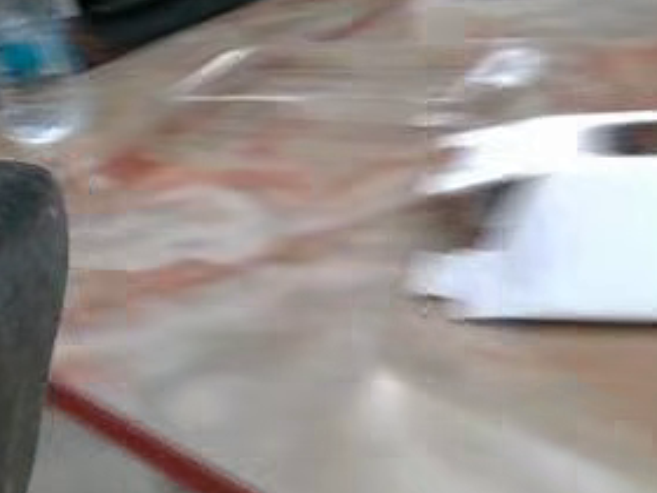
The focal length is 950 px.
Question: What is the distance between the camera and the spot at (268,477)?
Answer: 26.5 centimeters

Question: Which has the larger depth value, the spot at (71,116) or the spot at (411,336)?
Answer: the spot at (71,116)

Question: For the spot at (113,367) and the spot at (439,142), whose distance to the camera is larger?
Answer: the spot at (439,142)

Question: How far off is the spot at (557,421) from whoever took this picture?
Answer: 26.9 centimeters

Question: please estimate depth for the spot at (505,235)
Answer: 33.7 centimeters

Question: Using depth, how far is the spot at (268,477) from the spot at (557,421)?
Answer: 8.2 centimeters

